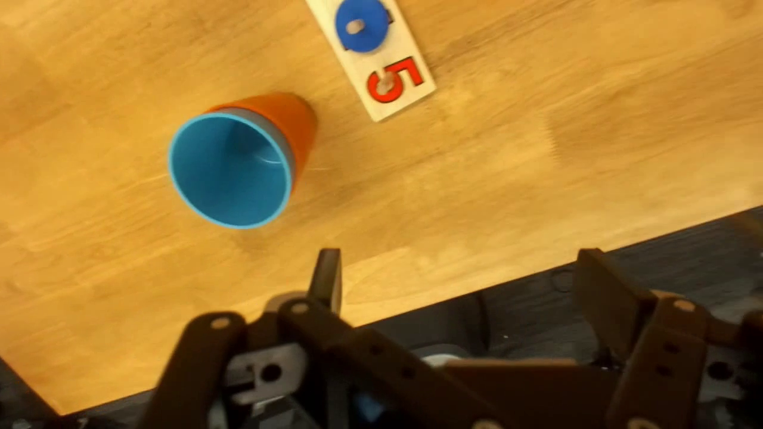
In an unmirrored copy of the camera image, which side of the blue disc @ column 372, row 18 would the blue cup @ column 231, row 157 appear on: left or right? left
If this photo were rotated 180 degrees, which side of the blue cup @ column 231, row 157 would the blue disc @ column 372, row 18 be on: left or right? left
